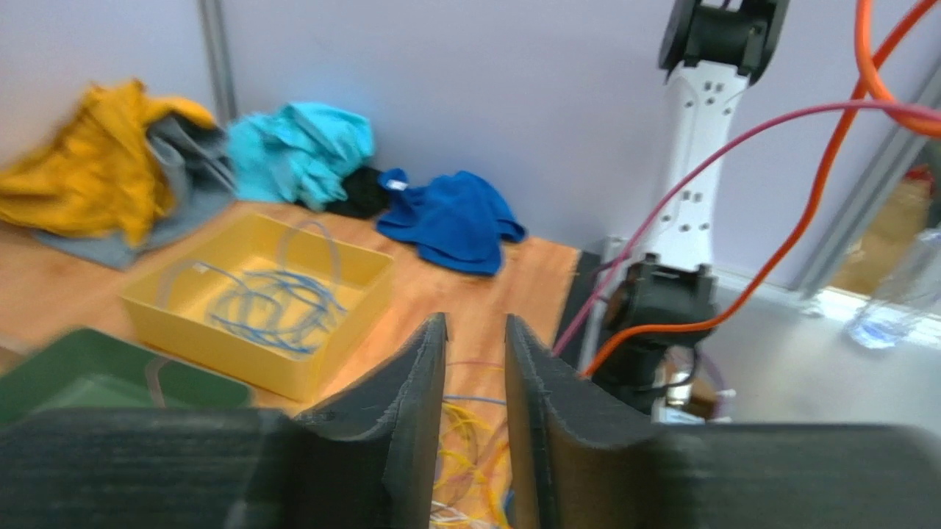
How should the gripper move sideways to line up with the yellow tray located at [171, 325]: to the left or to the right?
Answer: Left
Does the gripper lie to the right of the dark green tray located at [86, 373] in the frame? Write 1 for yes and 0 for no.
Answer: 1
